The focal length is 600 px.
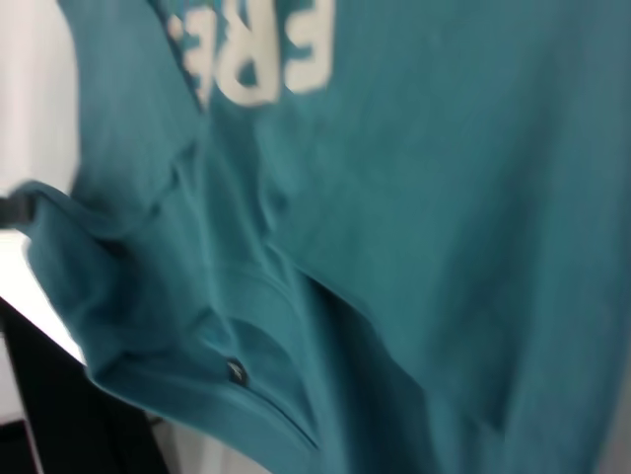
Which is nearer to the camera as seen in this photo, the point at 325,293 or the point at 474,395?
the point at 474,395

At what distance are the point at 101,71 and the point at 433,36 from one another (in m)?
0.300

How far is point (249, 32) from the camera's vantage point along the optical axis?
294mm

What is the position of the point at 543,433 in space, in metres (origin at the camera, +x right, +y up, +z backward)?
(0.072, -0.062, -0.194)

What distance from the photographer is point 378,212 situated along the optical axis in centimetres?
24.0

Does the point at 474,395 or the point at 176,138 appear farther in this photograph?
the point at 176,138

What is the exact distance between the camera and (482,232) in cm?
20.2

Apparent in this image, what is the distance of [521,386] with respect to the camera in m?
0.201

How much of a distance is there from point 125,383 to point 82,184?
16.6 centimetres

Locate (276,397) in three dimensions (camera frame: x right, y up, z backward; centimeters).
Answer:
(-2.2, -8.0, -30.4)

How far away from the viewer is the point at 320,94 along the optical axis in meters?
0.261

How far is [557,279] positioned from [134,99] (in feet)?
1.011

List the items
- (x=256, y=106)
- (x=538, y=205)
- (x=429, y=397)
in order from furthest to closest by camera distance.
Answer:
(x=256, y=106)
(x=429, y=397)
(x=538, y=205)

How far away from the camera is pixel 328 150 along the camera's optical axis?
26.0cm

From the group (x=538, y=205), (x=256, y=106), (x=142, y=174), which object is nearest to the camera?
(x=538, y=205)

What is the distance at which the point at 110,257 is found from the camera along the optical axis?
0.429 metres

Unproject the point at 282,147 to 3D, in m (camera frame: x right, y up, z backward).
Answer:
(-0.018, 0.044, -0.282)

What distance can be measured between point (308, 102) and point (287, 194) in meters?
0.043

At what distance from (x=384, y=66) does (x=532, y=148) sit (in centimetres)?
7.2

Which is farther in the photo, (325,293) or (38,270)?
(38,270)

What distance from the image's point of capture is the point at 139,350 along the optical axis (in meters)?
0.398

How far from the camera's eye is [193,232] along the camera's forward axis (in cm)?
35.5

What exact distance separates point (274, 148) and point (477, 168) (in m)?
0.115
